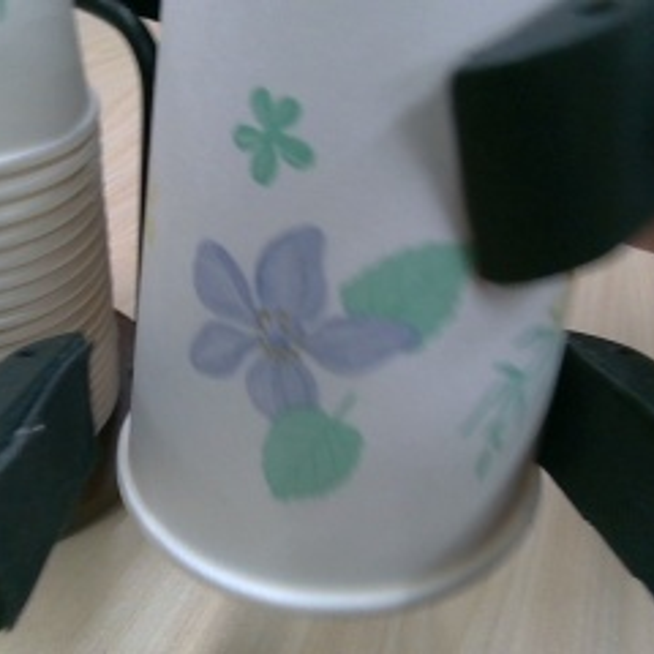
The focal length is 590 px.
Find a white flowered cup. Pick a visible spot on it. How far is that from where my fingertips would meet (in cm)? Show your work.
Where the fingertips would meet: at (309, 366), depth ≈ 11.4 cm
White flowered cup: at (344, 369), depth ≈ 6.8 cm
Ahead = object depth - fingertip depth = 6.8 - 11.4 = -4.6 cm
Right of the fingertips ≈ 0.0 cm
Down from the fingertips ≈ -0.3 cm
Total distance = sqrt(ahead^2 + right^2 + down^2) = sqrt((-4.6)^2 + 0.0^2 + (-0.3)^2) = 4.6 cm
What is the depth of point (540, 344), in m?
0.073
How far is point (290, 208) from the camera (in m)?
0.062
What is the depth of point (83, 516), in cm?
17.5
